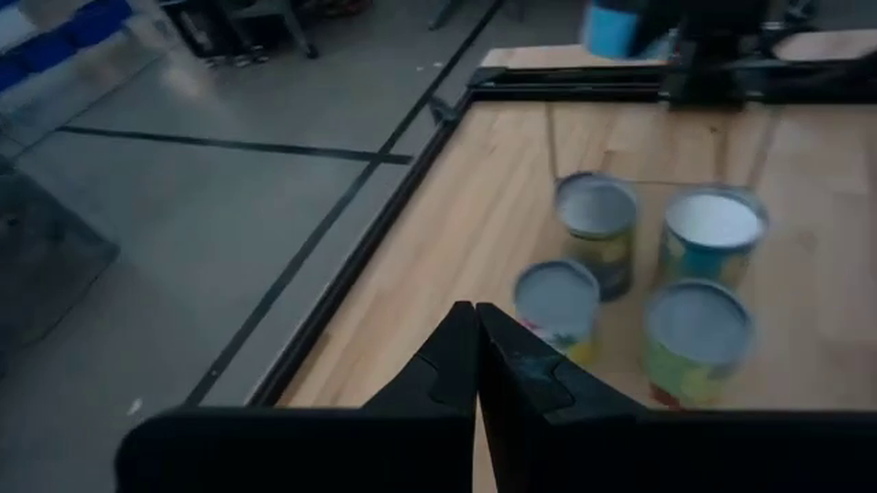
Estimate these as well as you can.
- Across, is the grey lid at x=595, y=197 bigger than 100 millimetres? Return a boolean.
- False
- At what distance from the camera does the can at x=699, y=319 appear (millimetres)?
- The can at x=699, y=319 lies at roughly 298 millimetres from the camera.
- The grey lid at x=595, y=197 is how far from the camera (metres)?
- In this image, the depth of the grey lid at x=595, y=197 is roughly 0.377 metres.
